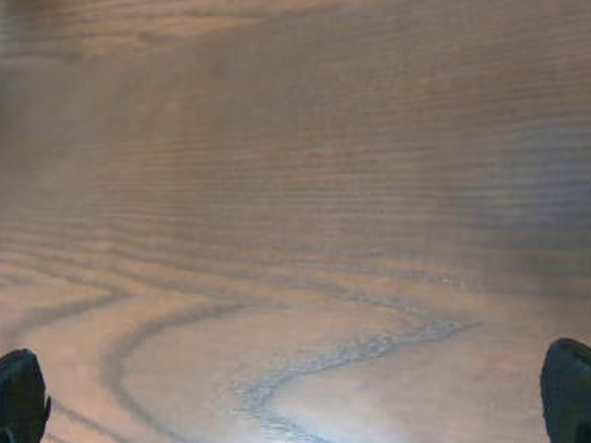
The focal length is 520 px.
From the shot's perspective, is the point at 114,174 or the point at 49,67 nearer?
the point at 114,174

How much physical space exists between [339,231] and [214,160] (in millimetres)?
94

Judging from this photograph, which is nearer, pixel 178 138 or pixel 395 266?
pixel 395 266

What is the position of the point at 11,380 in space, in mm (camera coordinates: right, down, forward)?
(-49, 27, 88)

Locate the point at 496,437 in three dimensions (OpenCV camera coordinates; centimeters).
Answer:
(7.7, 8.3, 20.3)

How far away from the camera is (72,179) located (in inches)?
14.01

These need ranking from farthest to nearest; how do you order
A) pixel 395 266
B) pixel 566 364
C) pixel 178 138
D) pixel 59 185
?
pixel 59 185, pixel 178 138, pixel 395 266, pixel 566 364

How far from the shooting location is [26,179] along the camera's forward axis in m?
0.379

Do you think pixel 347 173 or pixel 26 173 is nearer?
pixel 347 173

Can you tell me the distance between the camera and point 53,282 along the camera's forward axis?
1.097ft

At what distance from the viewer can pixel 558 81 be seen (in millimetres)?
229

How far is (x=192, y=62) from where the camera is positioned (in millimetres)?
337

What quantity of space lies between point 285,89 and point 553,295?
175 millimetres

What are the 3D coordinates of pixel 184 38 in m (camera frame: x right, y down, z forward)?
(-0.077, -0.127, 0.348)

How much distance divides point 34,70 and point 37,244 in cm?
16.3

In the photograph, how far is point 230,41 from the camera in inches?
12.88

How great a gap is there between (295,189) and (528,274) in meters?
0.119

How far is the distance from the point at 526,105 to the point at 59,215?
297mm

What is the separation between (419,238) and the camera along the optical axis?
237 mm

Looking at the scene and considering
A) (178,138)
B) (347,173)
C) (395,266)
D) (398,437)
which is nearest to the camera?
(398,437)

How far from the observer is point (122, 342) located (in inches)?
11.59

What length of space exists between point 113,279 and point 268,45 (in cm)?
17.2

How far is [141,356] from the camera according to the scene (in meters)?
0.286
